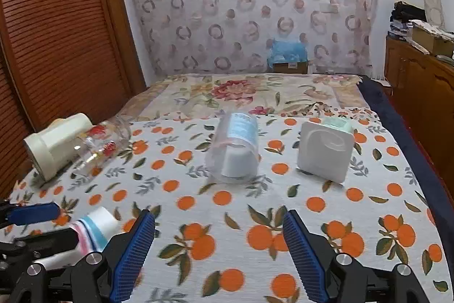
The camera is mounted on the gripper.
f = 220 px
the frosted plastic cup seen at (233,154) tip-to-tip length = 8.6 centimeters
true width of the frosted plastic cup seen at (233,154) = 5.2 centimeters
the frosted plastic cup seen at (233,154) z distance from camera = 24.1 centimeters
